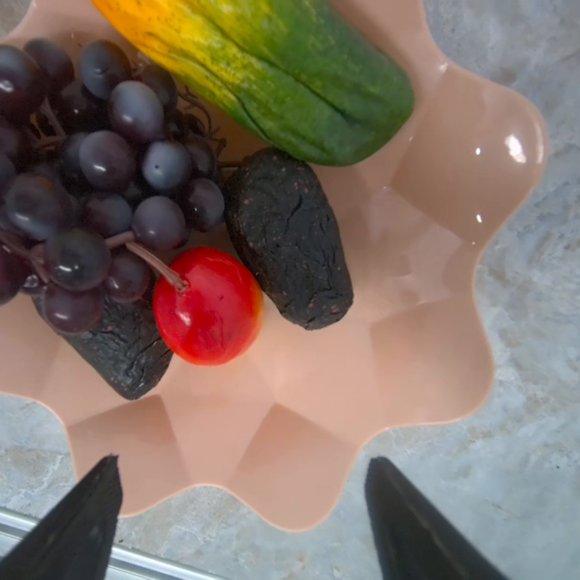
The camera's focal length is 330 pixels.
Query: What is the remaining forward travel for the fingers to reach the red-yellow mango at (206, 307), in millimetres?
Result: It's 49 millimetres.
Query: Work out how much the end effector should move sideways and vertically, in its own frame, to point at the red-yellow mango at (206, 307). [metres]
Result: Move 0.018 metres to the left and 0.025 metres up.
